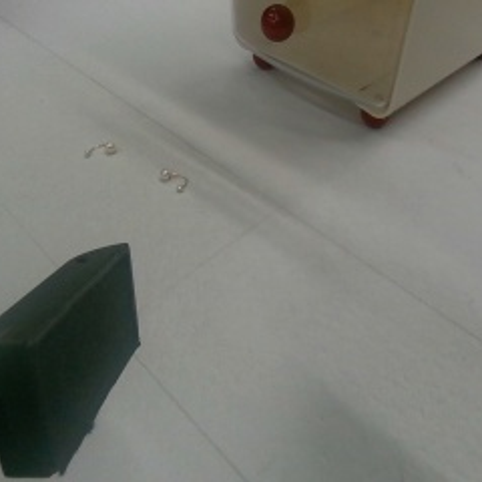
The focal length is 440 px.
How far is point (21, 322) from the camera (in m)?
0.07
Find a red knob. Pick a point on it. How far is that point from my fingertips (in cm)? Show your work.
Where the fingertips would meet: pixel (316, 266), depth ≈ 11.2 cm
Red knob: pixel (272, 31), depth ≈ 21.8 cm
Forward = object depth − fingertip depth = 21.8 − 11.2 = 10.6 cm
Right of the fingertips ≈ -1.4 cm
Down from the fingertips ≈ -11.1 cm
Distance = √(forward² + right² + down²) = √(10.6² + (-1.4)² + (-11.1)²) = 15.4 cm
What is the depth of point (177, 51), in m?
0.31
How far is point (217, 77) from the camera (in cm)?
28.9
